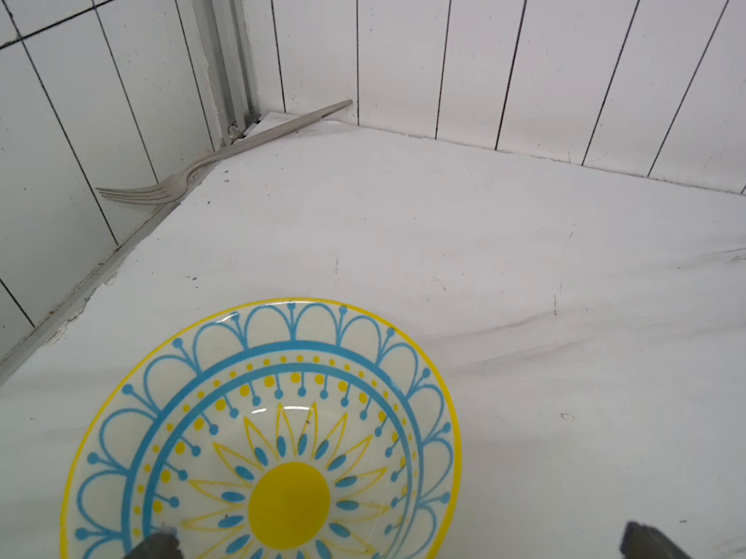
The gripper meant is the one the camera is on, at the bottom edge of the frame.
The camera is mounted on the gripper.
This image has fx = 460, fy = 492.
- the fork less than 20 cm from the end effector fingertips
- nope
